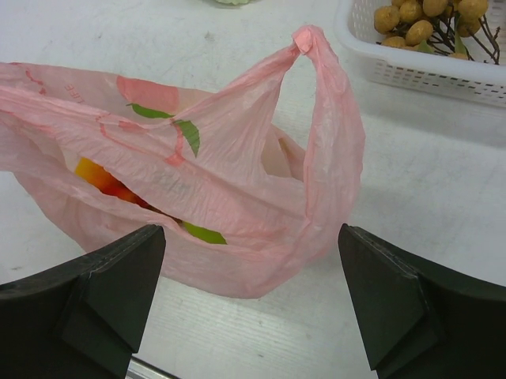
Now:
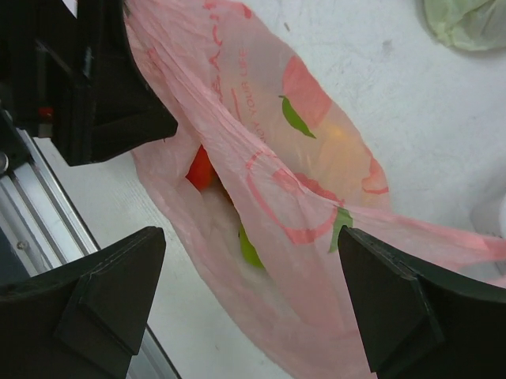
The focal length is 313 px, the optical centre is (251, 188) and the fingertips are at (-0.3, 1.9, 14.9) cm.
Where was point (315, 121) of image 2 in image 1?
[171, 106]
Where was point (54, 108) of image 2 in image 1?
out of view
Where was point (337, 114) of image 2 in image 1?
[190, 93]
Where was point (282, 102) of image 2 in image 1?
[132, 107]
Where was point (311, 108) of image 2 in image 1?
[162, 99]
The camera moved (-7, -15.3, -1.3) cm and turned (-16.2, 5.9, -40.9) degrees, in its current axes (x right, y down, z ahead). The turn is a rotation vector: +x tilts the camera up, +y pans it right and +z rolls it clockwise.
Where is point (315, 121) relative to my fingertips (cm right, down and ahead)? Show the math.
Same point in image 1: (171, 106)
Lens distortion: small
Corrected for the turn = (171, 106) rotated by (16.2, -5.9, 40.9) degrees = (245, -47)
Parallax in y = -47 − 121 = -168 px
Pixels from centre = -47 − 188 = -235 px
Depth = (focal length × move down − pixels from centre × move ahead) ÷ parallax = (313 × (-15.3) − (-235) × (-1.3)) ÷ (-168) = (-4788.9 − 305.5) ÷ (-168) = -5094.4 ÷ (-168) = 30.3 cm
Right of the camera = (x − centre x) × depth ÷ focal length = (315 − 251) × 30.3 ÷ 313 = 6.2 cm
Down from the camera = (y − centre y) × depth ÷ focal length = (121 − 188) × 30.3 ÷ 313 = -6.5 cm
Offset = (right, down, depth) − fingertips = (6.2, -6.5, 30.3) − (-0.3, 1.9, 14.9) = (6.5, -8.4, 15.4) cm
Between the fingers? no
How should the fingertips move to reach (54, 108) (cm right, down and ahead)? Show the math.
Same point in image 1: out of view, so can't triangulate
Estimated depth ≈ 16.8 cm
Right of the camera ≈ -10.7 cm
Down from the camera ≈ -4.4 cm
Offset = (right, down, depth) − fingertips = (-10.7, -4.4, 16.8) − (-0.3, 1.9, 14.9) = (-10.4, -6.3, 1.9) cm
Between the fingers? no
